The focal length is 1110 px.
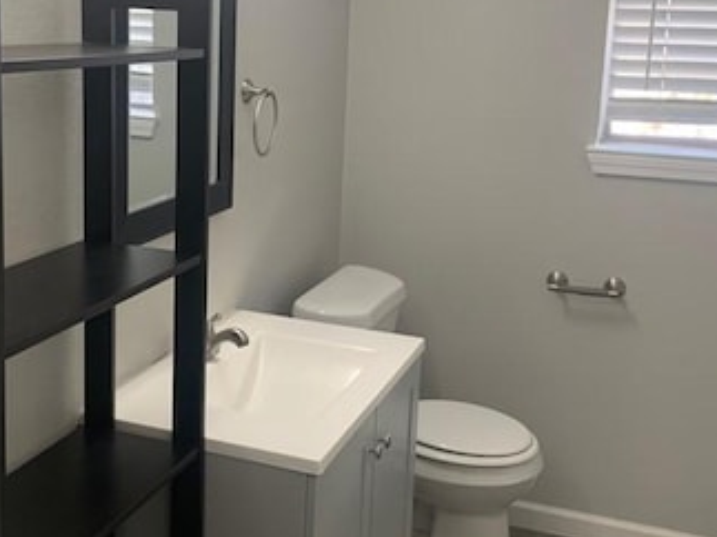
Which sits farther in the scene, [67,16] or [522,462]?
[522,462]

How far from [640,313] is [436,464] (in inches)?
31.6

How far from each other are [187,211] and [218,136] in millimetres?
713

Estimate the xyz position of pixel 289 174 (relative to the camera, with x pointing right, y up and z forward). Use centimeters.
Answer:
(-19, 26, 304)

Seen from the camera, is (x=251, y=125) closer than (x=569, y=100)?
Yes

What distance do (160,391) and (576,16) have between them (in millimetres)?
1706

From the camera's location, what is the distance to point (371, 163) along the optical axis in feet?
11.4

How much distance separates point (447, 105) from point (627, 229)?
2.07 ft

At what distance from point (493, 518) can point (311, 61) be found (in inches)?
53.4

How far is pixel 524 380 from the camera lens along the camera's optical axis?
3.50 metres

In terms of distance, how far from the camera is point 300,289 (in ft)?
10.5

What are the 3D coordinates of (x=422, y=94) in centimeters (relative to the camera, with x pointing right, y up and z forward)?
(19, 53, 338)

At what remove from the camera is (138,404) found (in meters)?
2.14

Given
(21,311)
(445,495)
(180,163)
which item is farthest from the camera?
(445,495)

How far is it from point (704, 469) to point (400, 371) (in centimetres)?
137

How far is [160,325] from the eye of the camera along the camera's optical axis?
239cm

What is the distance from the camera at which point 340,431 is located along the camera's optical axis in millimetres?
2087

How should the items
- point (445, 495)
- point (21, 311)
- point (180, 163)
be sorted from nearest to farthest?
point (21, 311) < point (180, 163) < point (445, 495)

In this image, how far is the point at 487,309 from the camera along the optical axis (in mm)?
3478

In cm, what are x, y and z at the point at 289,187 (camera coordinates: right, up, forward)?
(-19, 22, 305)

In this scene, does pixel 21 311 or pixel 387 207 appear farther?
pixel 387 207

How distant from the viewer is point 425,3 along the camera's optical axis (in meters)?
3.32

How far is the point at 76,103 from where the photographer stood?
197cm
